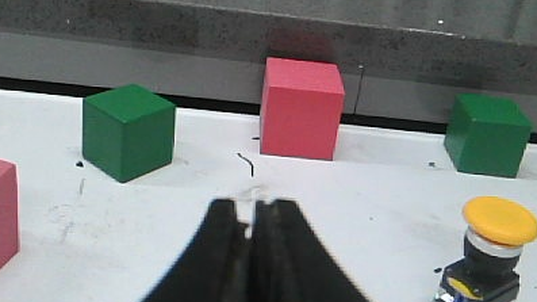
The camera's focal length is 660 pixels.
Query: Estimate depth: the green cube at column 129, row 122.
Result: Roughly 17.6 inches.
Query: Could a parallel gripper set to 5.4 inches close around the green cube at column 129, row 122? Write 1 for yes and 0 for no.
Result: 1
